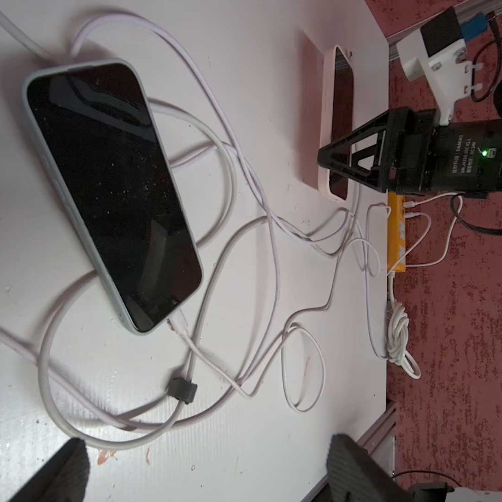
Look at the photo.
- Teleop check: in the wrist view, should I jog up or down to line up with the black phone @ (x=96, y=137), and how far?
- In the gripper's frame, the black phone @ (x=96, y=137)'s up/down displacement from the approach line is 7.3 centimeters up.
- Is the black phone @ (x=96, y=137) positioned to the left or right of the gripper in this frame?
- Aligning the TCP with the black phone @ (x=96, y=137) requires a shift to the left.
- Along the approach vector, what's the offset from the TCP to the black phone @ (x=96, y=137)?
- The axial distance from the jaws to the black phone @ (x=96, y=137) is 13.0 centimeters.
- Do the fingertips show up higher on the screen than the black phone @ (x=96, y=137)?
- No.
